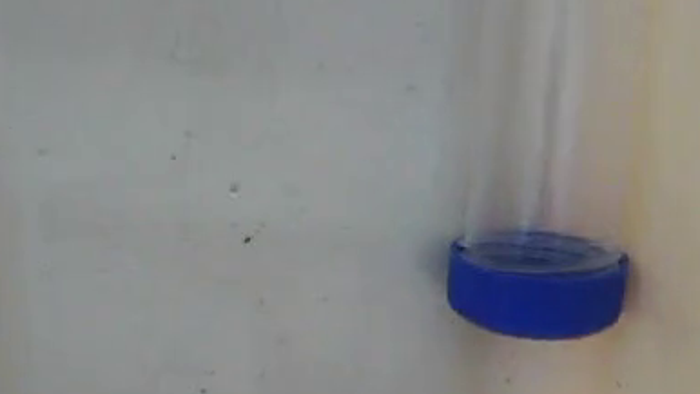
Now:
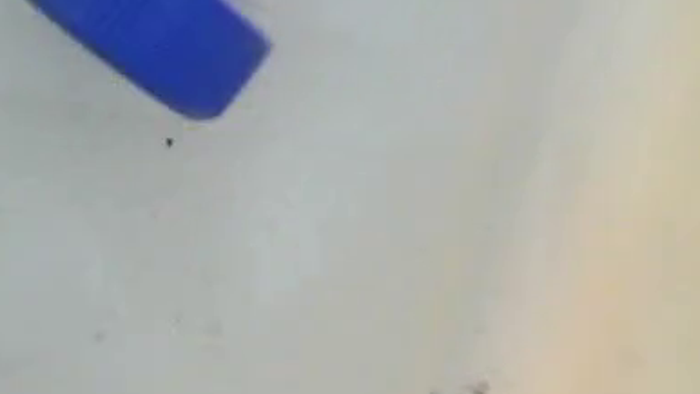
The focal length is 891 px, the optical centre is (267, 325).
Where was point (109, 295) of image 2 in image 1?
[210, 359]
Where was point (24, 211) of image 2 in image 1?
[147, 296]
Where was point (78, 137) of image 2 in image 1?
[185, 239]
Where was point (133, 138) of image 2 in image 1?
[223, 238]
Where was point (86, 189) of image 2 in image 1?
[191, 278]
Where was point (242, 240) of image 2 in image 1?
[307, 311]
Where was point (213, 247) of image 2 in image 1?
[286, 318]
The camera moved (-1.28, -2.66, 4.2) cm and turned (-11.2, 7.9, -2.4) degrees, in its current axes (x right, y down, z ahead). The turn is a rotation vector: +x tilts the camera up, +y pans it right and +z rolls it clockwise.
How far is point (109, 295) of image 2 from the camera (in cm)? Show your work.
In image 1: (210, 359)
Lens distortion: small
Without the rotation = (210, 359) rotated by (11.2, -7.9, 2.4) degrees = (85, 177)
Shift in y = 177 - 295 = -118 px
Pixels from centre = 177 - 325 = -148 px
Depth = (focal length · move down - pixels from centre · move ahead) / shift = (891 · (-2.66) - (-148) · 4.2) / (-118) = (-2370.06 - (-621.6)) / (-118) = -1748.46 / (-118) = 14.8 cm
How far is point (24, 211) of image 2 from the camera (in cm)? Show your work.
In image 1: (147, 296)
Lens distortion: small
Without the rotation = (147, 296) rotated by (11.2, -7.9, 2.4) degrees = (18, 106)
Shift in y = 106 - 211 = -105 px
Pixels from centre = 106 - 325 = -219 px
Depth = (focal length · move down - pixels from centre · move ahead) / shift = (891 · (-2.66) - (-219) · 4.2) / (-105) = (-2370.06 - (-919.8)) / (-105) = -1450.26 / (-105) = 13.8 cm
